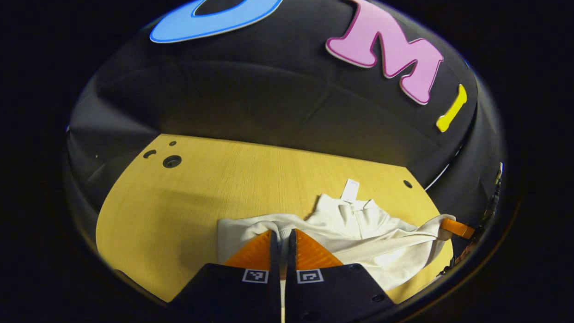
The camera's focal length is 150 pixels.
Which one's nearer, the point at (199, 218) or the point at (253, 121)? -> point at (199, 218)
